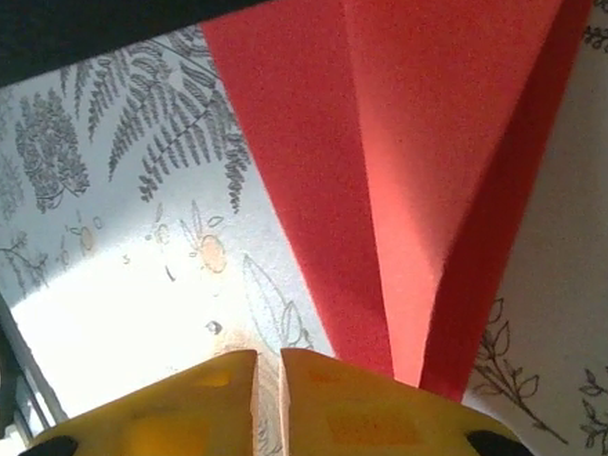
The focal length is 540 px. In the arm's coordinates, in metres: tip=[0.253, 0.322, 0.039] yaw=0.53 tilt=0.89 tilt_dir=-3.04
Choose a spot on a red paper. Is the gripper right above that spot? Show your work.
Red paper: at (394, 90)
Spot straight below the gripper: (361, 332)
Offset right in the picture ≈ 0.012 m
Offset up in the picture ≈ 0.048 m
Picture right, in the arm's axes = (cos(yaw), sin(yaw)) = (cos(0.53), sin(0.53)) = (0.863, 0.506)
Picture up, in the arm's axes = (-sin(yaw), cos(yaw)) = (-0.506, 0.863)
Move = offset right × picture right + offset up × picture up = 0.012 × (0.863, 0.506) + 0.048 × (-0.506, 0.863) = (-0.014, 0.047) m
Goal = tip + move = (0.253, 0.322) + (-0.014, 0.047) = (0.239, 0.369) m
Length of the move = √((-0.014)² + 0.047²) = 0.049 m
Lined up (within 0.02 m)? 0.049 ≥ 0.02, so no
